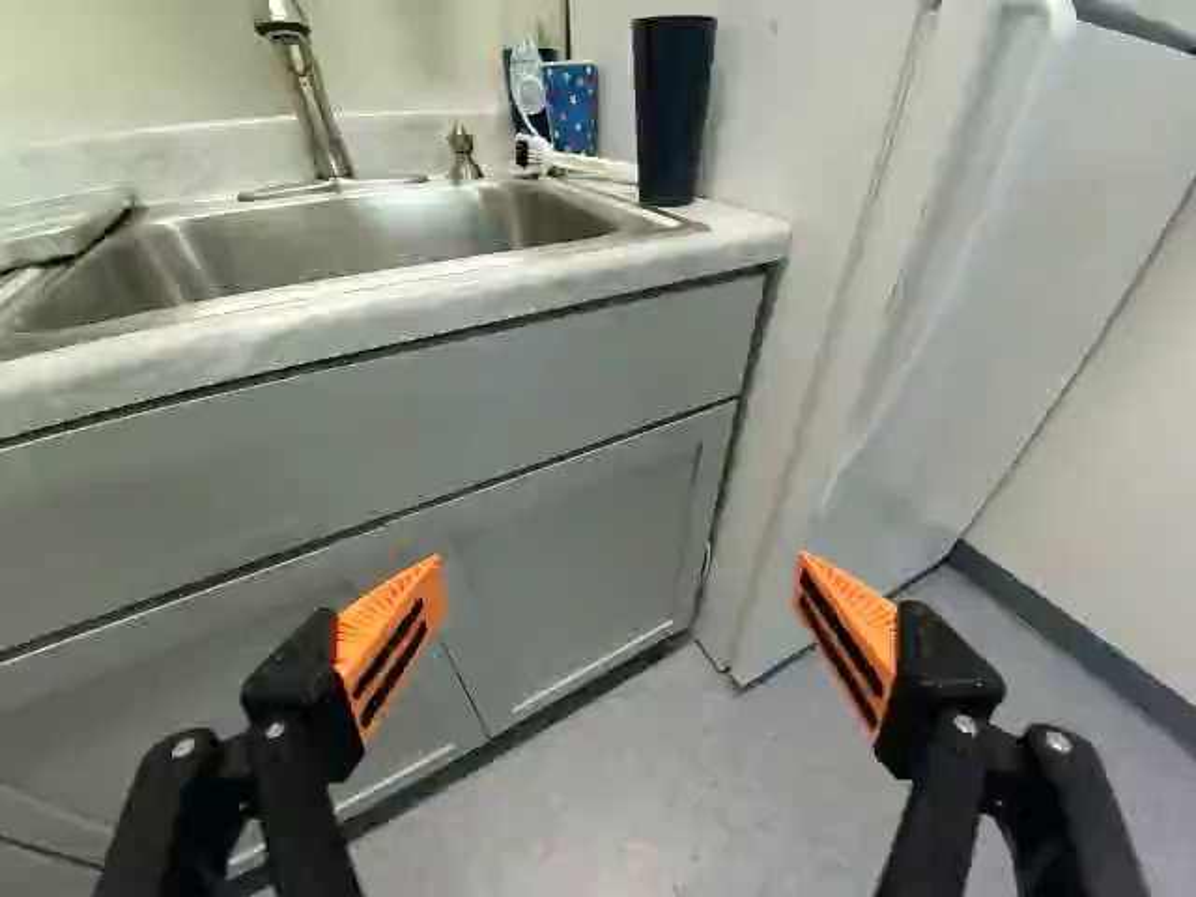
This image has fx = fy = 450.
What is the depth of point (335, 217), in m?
0.623
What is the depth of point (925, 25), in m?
0.316
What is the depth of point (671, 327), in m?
0.462
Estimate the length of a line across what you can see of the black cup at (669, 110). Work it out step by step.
Physical size ≈ 7.5 cm
Endpoints: (636, 110), (705, 110)
Size in the image = 705 - 636 = 69 px
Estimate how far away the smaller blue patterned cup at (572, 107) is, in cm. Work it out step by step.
Physical size ≈ 7.5 cm
Endpoints: (548, 107), (597, 107)
Size in the image = 597 - 548 = 49 px
Depth = focal length × physical size / size in the image = 450 × 7.5 / 49 = 68.9 cm
